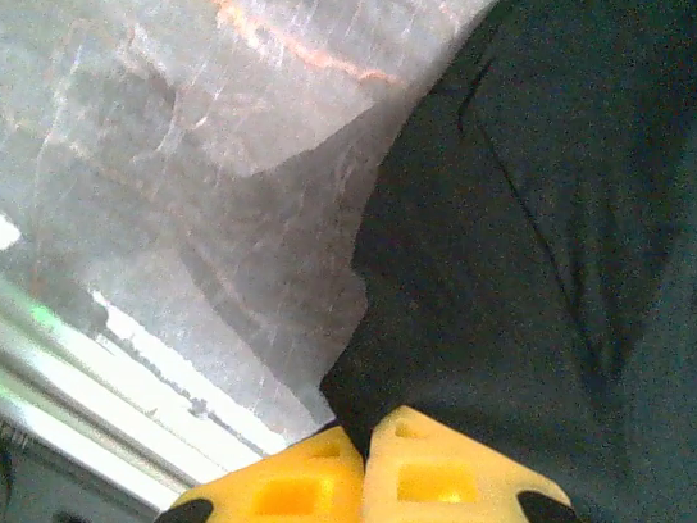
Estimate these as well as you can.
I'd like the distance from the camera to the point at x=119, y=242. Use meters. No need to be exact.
The depth is 0.19 m.
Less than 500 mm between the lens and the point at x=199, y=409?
yes
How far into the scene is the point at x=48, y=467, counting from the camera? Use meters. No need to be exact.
The camera is 0.19 m from the point at x=48, y=467.
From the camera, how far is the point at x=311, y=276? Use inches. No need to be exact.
9 in or so.
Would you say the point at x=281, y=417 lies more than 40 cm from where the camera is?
no
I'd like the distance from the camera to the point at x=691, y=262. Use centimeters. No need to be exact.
25 cm.
